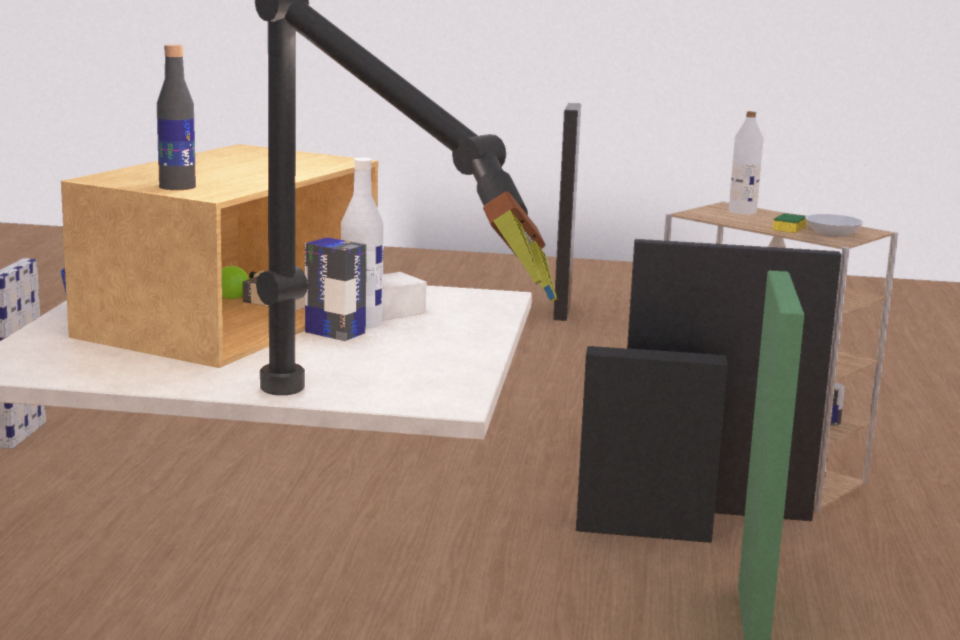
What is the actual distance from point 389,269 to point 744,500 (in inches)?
121.22

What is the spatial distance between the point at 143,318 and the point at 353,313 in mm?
359

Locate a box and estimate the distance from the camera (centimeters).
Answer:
(335, 288), 238.8 centimeters

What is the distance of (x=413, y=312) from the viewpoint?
8.446 feet

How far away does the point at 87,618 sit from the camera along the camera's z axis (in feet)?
10.897

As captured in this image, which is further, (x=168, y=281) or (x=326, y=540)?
(x=326, y=540)

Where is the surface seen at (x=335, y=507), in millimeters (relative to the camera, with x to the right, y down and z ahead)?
(-419, 543, 3996)

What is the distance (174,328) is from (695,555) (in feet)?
6.449

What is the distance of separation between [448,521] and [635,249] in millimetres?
936

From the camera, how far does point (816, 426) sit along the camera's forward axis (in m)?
3.932

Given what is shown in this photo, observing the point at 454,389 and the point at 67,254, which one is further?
the point at 67,254

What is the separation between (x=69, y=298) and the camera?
7.705 ft

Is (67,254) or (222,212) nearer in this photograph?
(67,254)

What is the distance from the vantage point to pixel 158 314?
2269 mm

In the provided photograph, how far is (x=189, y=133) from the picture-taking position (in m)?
2.241

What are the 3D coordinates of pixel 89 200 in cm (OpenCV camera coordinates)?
(-64.5, -19.7, 227.8)

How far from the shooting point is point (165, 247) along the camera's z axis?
222.9 cm

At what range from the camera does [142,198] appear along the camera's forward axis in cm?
222.7
